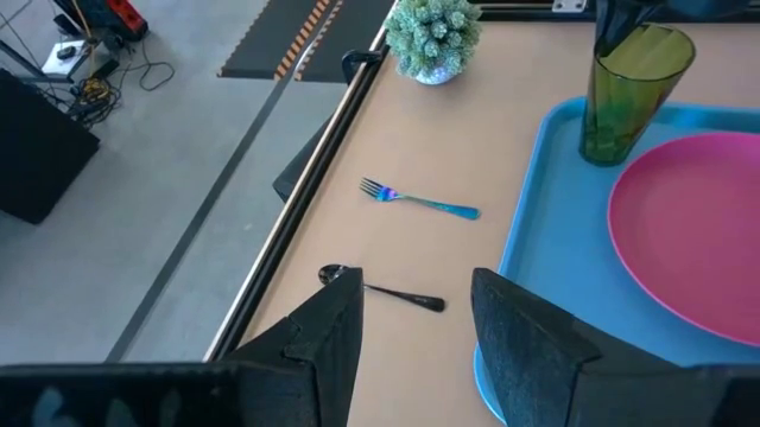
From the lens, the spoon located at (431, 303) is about 0.48 m away.
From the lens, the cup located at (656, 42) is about 0.41 m away.
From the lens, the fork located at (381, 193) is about 0.59 m away.
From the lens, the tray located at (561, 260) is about 0.46 m away.
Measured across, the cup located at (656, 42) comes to 0.08 m.
